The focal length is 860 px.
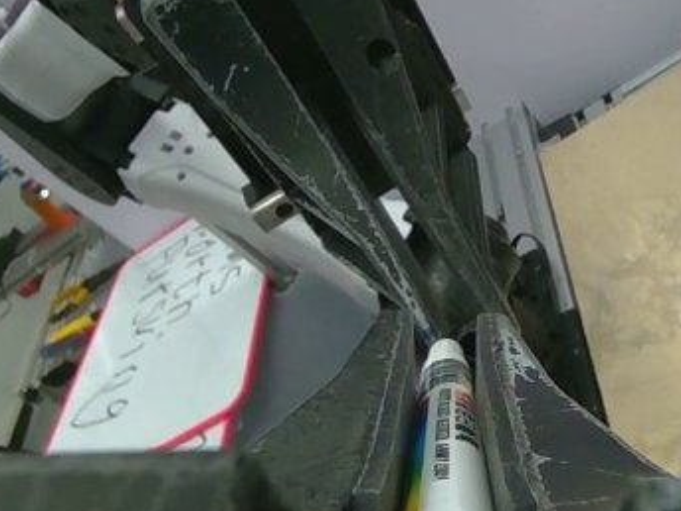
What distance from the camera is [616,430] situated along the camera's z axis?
0.537 metres

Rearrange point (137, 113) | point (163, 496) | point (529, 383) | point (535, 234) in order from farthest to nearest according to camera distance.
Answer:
1. point (535, 234)
2. point (137, 113)
3. point (529, 383)
4. point (163, 496)

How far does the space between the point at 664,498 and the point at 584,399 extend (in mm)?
555

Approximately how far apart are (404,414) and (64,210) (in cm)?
161.6

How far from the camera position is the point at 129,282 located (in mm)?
1184

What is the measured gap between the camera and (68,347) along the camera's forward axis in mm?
1333

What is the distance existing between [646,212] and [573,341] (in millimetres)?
118

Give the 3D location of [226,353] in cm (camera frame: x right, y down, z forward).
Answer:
(-11.0, 9.6, 89.4)

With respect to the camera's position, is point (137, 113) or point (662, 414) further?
point (137, 113)

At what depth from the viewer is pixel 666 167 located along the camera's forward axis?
63.5 cm

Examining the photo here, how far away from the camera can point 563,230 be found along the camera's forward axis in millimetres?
680

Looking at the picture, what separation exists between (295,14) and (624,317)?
0.428m

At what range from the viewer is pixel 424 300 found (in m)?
0.221

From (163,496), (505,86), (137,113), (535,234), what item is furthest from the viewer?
(505,86)

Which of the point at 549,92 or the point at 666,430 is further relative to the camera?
the point at 549,92

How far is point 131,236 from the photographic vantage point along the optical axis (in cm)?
121.1

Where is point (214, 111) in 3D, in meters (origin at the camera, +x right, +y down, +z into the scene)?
(-0.035, -0.041, 0.251)

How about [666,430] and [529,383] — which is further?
[666,430]

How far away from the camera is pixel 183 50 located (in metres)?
0.220

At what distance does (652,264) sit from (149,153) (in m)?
0.351

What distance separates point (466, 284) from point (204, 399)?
68.2 cm

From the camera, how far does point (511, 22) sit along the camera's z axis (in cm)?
74.1

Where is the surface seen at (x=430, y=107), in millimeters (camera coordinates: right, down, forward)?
(27, -44, 251)
